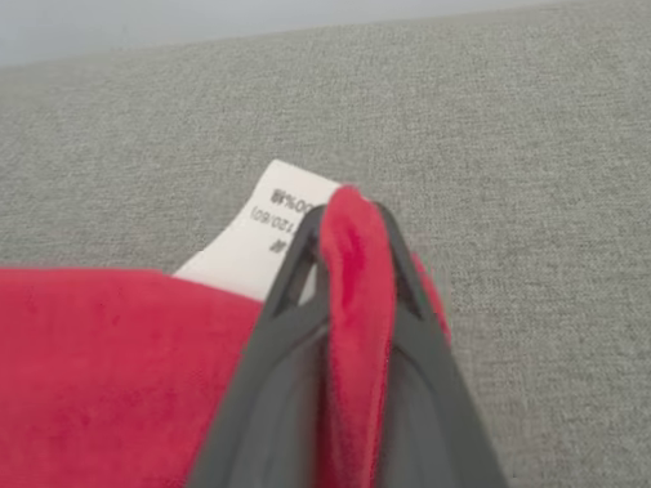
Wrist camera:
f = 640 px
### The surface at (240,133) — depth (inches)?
9.6 inches.

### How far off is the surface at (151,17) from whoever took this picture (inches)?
19.0 inches.

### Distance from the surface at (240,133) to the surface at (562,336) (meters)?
0.142 meters.

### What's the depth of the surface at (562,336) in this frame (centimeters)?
15.5 centimeters.

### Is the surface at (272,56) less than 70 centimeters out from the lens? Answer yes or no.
Yes.

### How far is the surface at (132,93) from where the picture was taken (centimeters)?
28.6 centimeters.

